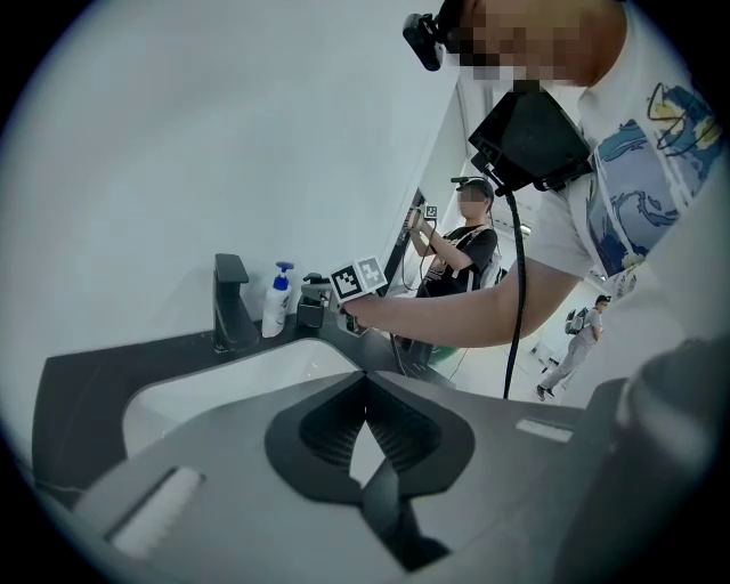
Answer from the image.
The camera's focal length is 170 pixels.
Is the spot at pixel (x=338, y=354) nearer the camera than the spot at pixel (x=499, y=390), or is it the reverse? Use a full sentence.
Between the spot at pixel (x=338, y=354) and the spot at pixel (x=499, y=390), the one closer to the camera is the spot at pixel (x=338, y=354).
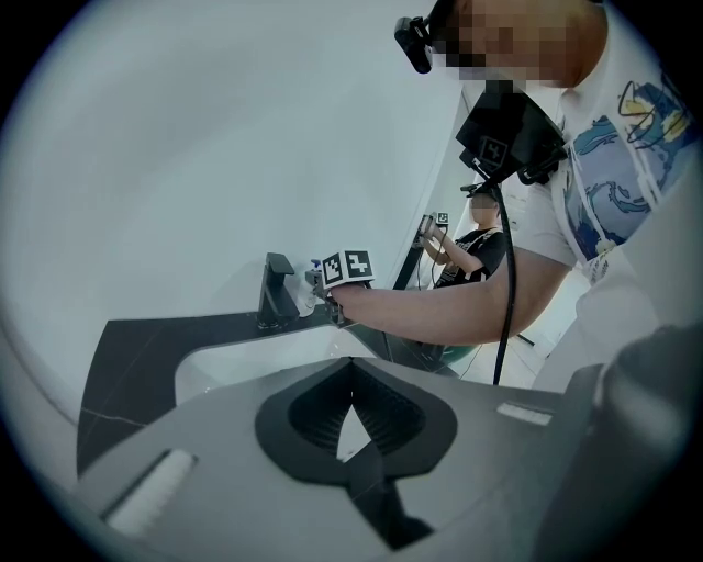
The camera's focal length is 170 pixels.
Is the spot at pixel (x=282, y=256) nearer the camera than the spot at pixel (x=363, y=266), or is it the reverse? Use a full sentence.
Between the spot at pixel (x=282, y=256) and the spot at pixel (x=363, y=266), the one closer to the camera is the spot at pixel (x=363, y=266).
